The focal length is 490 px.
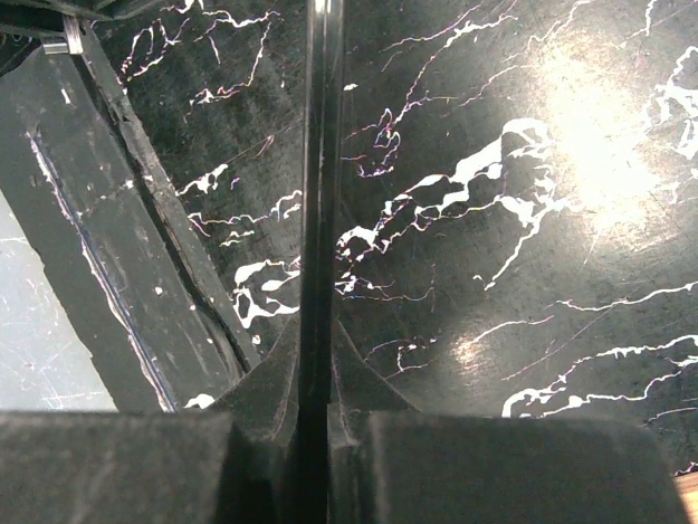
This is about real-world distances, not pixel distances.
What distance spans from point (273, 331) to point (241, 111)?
5.58 inches

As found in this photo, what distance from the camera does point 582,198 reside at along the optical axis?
0.805 ft

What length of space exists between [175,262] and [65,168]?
110mm

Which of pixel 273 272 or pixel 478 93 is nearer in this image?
pixel 478 93

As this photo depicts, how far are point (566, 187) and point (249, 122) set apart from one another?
17.9 cm

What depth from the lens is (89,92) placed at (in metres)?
0.320

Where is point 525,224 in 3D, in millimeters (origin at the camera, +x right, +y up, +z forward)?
(91, 20, 257)

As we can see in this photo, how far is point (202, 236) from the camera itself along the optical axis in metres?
0.320

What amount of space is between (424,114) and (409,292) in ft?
0.325

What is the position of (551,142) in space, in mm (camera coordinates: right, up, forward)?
(99, 59, 243)

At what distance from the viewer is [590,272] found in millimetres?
253

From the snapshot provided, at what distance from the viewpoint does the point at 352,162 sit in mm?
275

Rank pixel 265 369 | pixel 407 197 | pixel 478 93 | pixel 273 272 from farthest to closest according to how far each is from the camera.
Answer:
1. pixel 273 272
2. pixel 407 197
3. pixel 478 93
4. pixel 265 369

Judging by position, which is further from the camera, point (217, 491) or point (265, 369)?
point (265, 369)

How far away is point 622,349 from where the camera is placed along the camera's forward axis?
0.848ft

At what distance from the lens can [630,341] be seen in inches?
10.09

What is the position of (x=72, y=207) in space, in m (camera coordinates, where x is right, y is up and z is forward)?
(-0.206, 0.041, 0.347)

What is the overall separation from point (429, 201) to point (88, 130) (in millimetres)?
241

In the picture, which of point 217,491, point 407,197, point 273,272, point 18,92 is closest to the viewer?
point 217,491

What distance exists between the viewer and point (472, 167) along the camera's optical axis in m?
0.257

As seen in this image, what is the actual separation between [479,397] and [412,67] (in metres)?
0.189

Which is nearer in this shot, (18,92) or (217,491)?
(217,491)

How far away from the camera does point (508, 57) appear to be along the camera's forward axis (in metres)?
0.239
